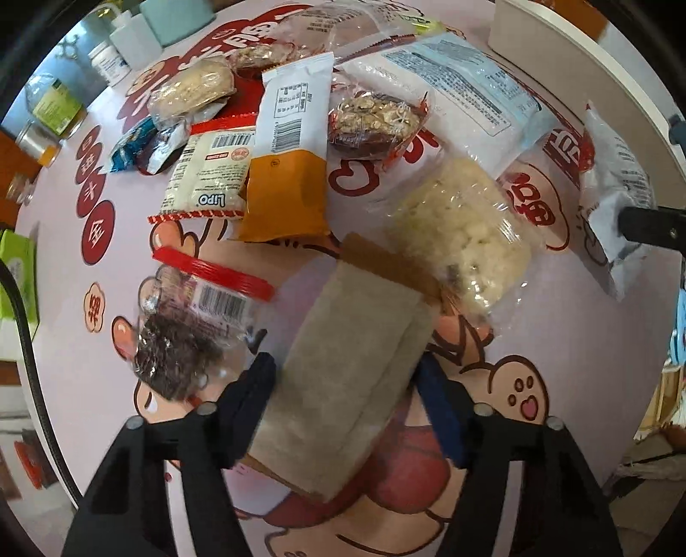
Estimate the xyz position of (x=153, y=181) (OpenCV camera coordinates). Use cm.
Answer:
(-14.0, -8.1, 14.8)

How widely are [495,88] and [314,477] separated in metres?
0.25

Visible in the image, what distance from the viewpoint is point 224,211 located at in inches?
4.94

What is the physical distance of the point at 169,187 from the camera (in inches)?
5.03

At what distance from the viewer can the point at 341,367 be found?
0.359 feet

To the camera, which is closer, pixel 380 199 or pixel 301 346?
pixel 301 346

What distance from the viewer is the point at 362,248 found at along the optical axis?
12.0 centimetres

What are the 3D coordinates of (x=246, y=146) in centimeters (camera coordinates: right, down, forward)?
(-5.5, -8.4, 13.1)

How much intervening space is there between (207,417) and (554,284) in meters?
0.19

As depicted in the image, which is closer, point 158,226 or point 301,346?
point 301,346

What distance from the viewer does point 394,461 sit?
111 millimetres

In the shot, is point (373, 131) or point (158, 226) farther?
point (158, 226)

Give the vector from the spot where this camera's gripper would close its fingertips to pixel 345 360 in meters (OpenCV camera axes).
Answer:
(0.002, -0.005, -0.021)

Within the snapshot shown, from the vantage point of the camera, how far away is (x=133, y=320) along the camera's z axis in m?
0.13

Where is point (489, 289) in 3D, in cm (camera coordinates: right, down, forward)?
(6.5, 0.0, 10.2)

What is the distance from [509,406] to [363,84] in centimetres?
23.5

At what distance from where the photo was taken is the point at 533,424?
0.201ft

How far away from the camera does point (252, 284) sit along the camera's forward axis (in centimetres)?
12.9

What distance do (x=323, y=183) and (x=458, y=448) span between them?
0.12 metres

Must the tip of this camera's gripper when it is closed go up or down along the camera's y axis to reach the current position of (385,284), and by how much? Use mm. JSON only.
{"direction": "up", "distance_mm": 37}

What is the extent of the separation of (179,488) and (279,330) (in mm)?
133

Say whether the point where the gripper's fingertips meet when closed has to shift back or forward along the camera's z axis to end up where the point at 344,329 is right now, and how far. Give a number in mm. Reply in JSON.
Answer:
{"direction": "back", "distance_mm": 18}

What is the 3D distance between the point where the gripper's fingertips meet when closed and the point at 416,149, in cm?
13.1

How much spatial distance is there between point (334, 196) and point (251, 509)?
187 millimetres

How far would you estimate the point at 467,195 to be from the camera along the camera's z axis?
10.4 cm
